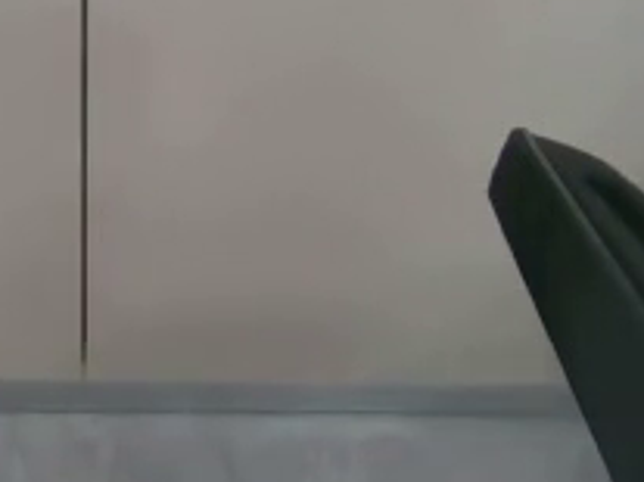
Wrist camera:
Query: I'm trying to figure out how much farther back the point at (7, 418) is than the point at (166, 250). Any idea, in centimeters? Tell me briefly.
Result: Something like 16.2 cm.
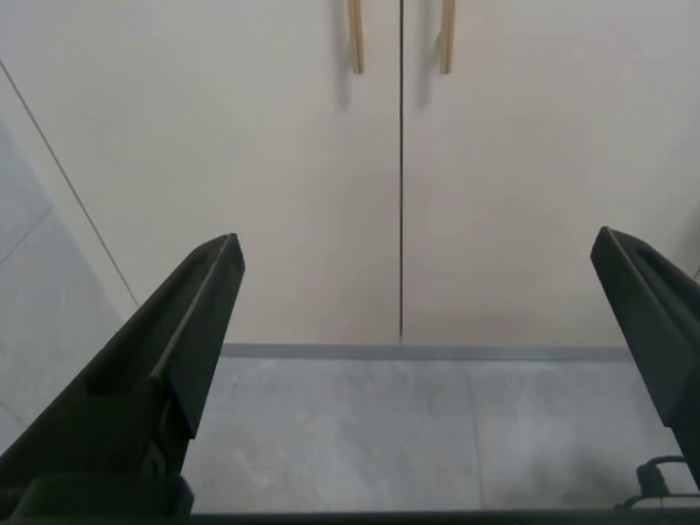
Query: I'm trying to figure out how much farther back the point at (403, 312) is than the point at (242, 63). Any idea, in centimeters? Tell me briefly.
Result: Something like 23.6 cm.
